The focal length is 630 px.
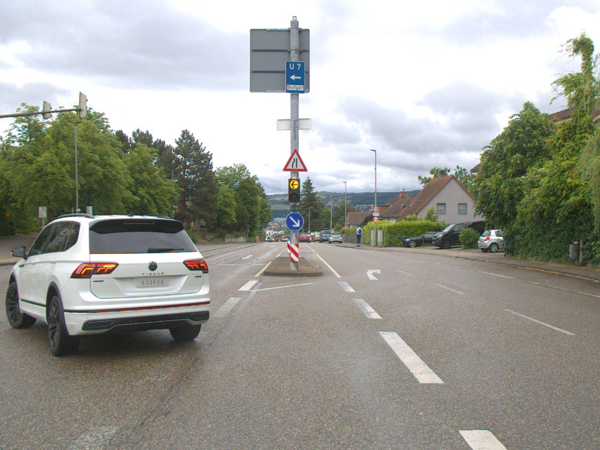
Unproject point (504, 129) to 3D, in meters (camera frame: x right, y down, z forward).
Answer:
(11.13, -4.92, 33.49)

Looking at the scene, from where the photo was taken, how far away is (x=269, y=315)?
427 inches

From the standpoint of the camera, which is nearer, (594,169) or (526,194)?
(594,169)

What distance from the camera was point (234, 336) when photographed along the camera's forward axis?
8731 mm

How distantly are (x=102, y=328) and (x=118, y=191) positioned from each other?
172 ft

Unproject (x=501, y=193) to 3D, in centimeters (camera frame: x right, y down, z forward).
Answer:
(1057, -155, 3233)

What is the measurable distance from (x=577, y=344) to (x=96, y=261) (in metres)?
6.24

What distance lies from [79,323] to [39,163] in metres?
38.9

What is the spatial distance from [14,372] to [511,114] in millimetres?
31945

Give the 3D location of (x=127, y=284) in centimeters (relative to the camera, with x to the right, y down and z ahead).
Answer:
(-192, 63, 706)

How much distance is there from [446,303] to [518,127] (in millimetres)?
22839

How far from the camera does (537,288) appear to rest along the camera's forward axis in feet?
53.2

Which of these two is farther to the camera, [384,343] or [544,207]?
[544,207]

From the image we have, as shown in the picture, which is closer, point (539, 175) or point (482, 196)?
point (539, 175)

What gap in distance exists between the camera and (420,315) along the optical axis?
1096 cm

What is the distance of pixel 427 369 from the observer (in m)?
6.71

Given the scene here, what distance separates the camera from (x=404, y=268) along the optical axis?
78.1 feet

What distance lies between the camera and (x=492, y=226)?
33.5 metres

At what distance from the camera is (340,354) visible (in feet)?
24.8

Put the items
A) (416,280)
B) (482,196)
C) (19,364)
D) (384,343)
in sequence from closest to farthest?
(19,364)
(384,343)
(416,280)
(482,196)

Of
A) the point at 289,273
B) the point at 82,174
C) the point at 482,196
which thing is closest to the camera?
the point at 289,273

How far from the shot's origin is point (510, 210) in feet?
105

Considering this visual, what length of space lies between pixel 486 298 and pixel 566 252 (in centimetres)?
1518
